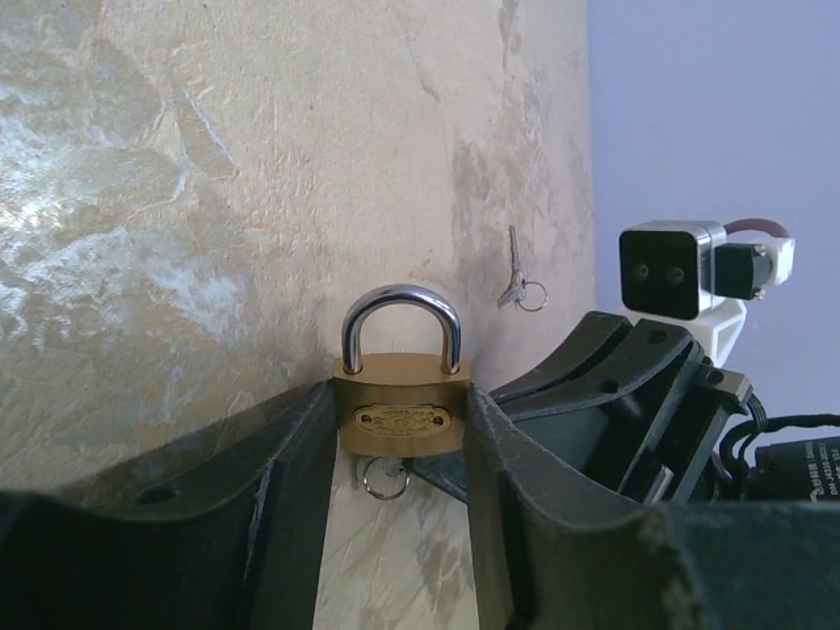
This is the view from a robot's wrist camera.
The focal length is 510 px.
Q: With the gripper fingers opening to 3in, is the brass padlock narrow enough to fit between them? Write 1 for yes and 0 for no.
A: 1
Q: With respect to the steel shackle located at x=395, y=294, what is the relative position of the brass padlock located at x=400, y=400 along the camera's left/right, up/down and forward/back axes? Use inches. Use signs: + is left and up and forward.
A: [0, -1, 0]
